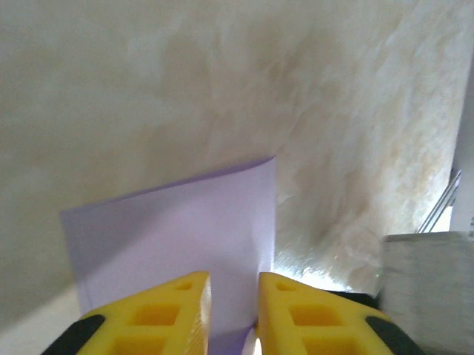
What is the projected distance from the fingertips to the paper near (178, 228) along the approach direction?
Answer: 0.028 meters
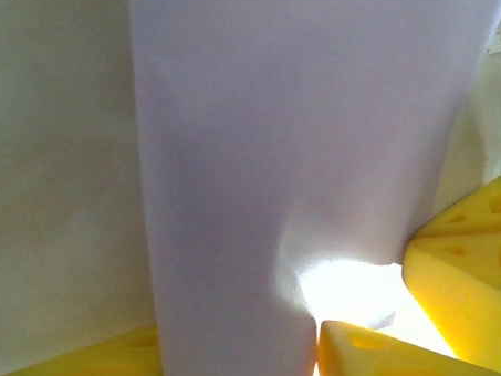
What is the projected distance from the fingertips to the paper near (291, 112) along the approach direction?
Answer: 0.013 meters
